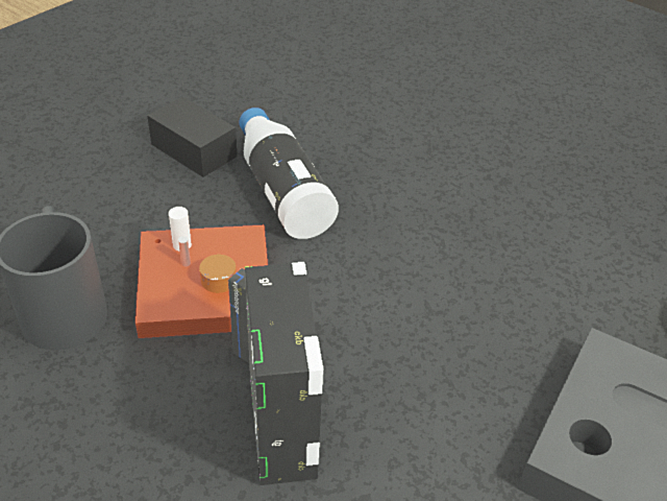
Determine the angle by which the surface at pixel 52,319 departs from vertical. approx. 0 deg
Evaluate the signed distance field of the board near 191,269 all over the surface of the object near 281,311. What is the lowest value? approx. 5cm
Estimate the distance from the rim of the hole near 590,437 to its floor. approx. 3cm
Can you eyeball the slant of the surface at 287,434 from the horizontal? approx. 90 deg
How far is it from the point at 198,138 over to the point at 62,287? approx. 25cm
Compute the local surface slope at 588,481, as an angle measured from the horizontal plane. approx. 0 deg
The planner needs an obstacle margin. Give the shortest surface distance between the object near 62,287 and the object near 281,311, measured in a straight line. approx. 14cm
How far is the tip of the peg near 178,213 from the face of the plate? approx. 4cm
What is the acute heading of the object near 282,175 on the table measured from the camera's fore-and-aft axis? approx. 26 deg
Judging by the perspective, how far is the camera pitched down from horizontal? approx. 44 deg
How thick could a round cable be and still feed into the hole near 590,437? approx. 3cm
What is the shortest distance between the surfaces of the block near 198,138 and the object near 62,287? approx. 16cm
